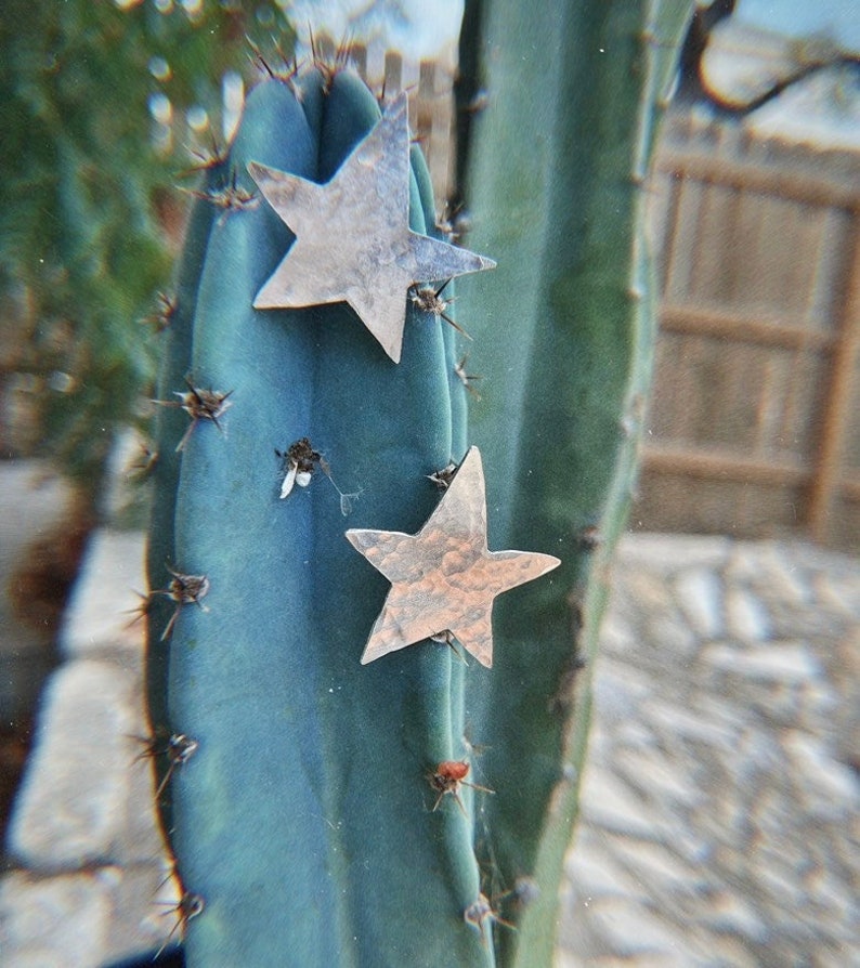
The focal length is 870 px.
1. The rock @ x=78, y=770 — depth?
Somewhere near 89.7 cm.
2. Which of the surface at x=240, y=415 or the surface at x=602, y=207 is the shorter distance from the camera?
The surface at x=240, y=415, by the look of it.
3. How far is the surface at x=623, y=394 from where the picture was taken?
It's about 76.9 cm away.
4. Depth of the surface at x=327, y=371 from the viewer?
Close to 67.6 cm.
